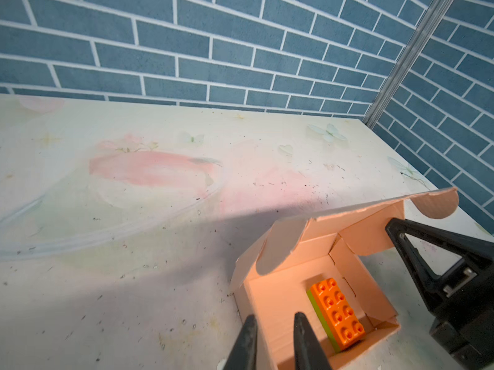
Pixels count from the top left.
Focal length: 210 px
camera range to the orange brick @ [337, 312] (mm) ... 234
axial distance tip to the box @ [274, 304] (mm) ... 101
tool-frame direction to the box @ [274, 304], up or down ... down
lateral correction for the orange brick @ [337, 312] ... right
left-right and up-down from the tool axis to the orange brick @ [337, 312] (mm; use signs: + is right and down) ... [73, 121]
